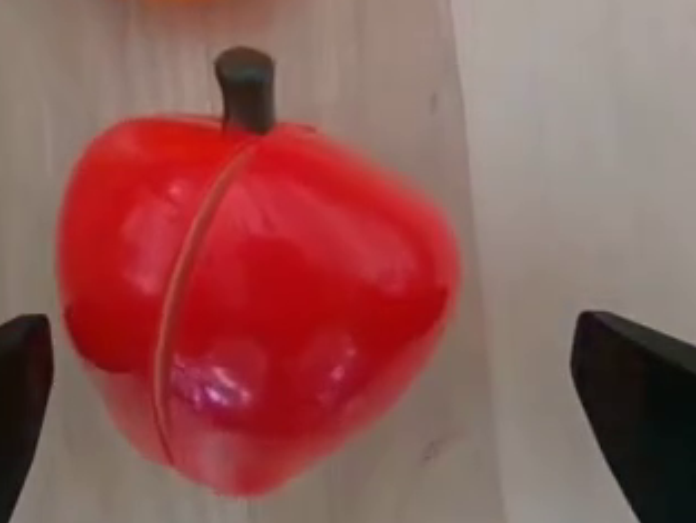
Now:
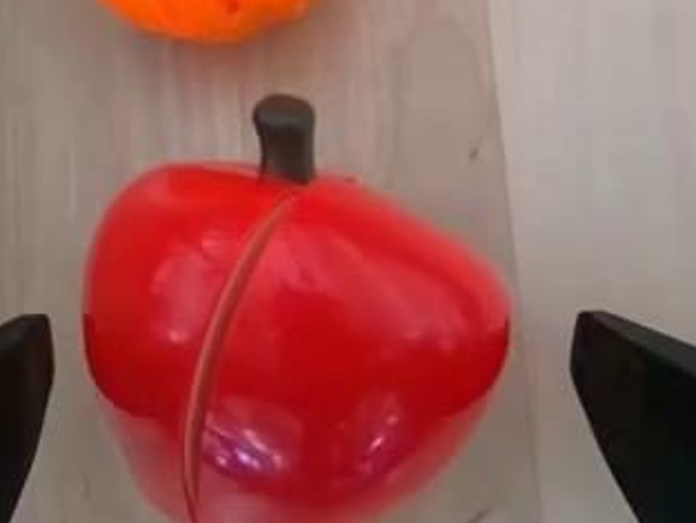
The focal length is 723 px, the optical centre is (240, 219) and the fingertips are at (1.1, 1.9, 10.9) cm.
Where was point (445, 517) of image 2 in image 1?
[406, 450]
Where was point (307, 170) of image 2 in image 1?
[268, 120]
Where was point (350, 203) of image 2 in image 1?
[307, 152]
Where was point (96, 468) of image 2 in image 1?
[75, 413]
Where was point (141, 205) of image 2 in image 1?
[109, 158]
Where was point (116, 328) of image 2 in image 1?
[88, 275]
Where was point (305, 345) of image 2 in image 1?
[266, 288]
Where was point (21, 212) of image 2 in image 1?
out of view
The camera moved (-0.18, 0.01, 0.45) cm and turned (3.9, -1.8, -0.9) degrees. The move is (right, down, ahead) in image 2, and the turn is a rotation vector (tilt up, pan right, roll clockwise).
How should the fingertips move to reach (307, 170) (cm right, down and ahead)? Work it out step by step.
Same point in image 1: (268, 120)
Lens distortion: small, but there's too little parallax to triangulate reliably
Depth ~ 9.4 cm
Right of the camera = (x - centre x) * depth / focal length = (307 - 240) * 9.4 / 723 = 0.9 cm
Down from the camera = (y - centre y) * depth / focal length = (170 - 219) * 9.4 / 723 = -0.6 cm
Offset = (right, down, depth) - fingertips = (0.9, -0.6, 9.4) - (1.1, 1.9, 10.9) = (-0.2, -2.5, -1.5) cm
If I closed now, would that point be between the fingertips? no
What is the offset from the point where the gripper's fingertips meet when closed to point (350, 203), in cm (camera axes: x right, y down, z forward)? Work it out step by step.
Same point in image 1: (307, 152)
Lens distortion: small
Without the rotation = (307, 152) rotated by (-3.9, 1.8, 0.9) degrees = (330, 202)
Parallax in x = 330 - 350 = -20 px
Pixels from centre = 330 - 240 = 90 px
Depth = (focal length * move right - pixels from centre * move ahead) / parallax = (723 * (-0.18) - 90 * 0.45) / (-20) = (-130.14 - 40.5) / (-20) = -170.64 / (-20) = 8.5 cm
Right of the camera = (x - centre x) * depth / focal length = (350 - 240) * 8.5 / 723 = 1.3 cm
Down from the camera = (y - centre y) * depth / focal length = (203 - 219) * 8.5 / 723 = -0.2 cm
Offset = (right, down, depth) - fingertips = (1.3, -0.2, 8.5) - (1.1, 1.9, 10.9) = (0.2, -2.1, -2.4) cm
If I closed now, would that point be between the fingertips? no
